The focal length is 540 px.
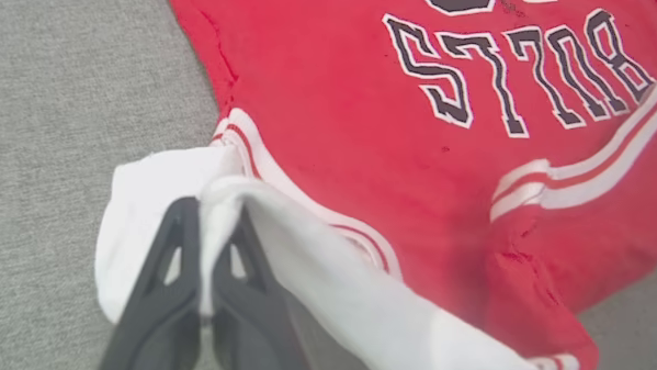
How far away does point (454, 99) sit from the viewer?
0.263m

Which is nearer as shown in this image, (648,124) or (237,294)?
(237,294)

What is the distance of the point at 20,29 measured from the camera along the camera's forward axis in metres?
0.208

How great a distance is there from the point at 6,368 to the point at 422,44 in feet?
0.758

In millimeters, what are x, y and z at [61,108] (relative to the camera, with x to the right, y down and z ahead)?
(-104, -30, 194)

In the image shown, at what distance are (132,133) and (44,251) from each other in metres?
0.058

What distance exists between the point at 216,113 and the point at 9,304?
4.24 inches

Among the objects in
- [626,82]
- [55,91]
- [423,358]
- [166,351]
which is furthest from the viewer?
[626,82]

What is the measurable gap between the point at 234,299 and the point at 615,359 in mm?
210

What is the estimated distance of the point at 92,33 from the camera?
8.63 inches

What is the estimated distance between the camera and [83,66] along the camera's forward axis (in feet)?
0.683

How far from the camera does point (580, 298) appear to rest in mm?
228

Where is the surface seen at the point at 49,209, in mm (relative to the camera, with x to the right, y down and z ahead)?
(-97, 9, 173)

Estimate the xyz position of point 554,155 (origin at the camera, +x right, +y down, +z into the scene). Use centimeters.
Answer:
(10.2, -1.4, 26.8)

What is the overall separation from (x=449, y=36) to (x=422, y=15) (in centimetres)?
1.9

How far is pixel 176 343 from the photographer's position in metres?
0.070

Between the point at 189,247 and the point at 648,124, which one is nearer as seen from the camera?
the point at 189,247

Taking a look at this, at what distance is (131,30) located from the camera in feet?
0.744

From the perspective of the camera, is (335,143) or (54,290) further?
(335,143)

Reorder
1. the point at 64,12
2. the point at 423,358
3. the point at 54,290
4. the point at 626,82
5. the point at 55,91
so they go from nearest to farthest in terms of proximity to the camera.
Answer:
the point at 423,358, the point at 54,290, the point at 55,91, the point at 64,12, the point at 626,82

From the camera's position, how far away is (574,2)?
0.341m

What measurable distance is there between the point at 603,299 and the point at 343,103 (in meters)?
0.136

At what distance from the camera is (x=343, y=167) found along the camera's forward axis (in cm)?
22.4
